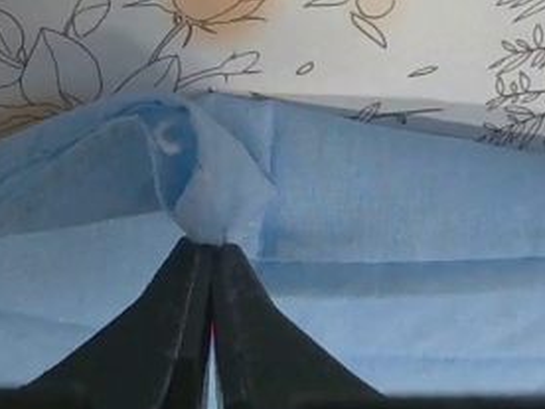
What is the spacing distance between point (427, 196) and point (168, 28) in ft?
0.231

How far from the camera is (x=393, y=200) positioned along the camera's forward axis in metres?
0.173

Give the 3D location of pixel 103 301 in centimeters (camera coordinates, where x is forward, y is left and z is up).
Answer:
(17.4, 3.8, -2.2)

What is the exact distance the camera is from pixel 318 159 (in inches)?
6.45

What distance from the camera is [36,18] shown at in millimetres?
134

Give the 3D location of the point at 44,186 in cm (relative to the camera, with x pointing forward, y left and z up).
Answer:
(15.4, 4.6, 0.4)

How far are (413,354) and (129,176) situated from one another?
0.097m

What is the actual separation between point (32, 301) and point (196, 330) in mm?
86

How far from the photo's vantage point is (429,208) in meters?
0.177

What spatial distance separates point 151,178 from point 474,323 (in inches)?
3.86

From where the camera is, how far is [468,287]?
0.641 feet

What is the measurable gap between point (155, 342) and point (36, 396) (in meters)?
0.060

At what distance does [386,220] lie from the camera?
0.577 ft

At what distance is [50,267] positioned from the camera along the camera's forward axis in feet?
0.548

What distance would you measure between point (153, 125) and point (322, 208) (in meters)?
0.043

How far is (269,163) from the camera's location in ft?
0.530

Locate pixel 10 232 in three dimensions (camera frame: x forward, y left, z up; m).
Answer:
(0.160, 0.055, -0.006)

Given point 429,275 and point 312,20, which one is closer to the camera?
point 312,20

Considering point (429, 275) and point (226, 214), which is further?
point (429, 275)

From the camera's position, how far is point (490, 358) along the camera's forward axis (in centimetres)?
21.9
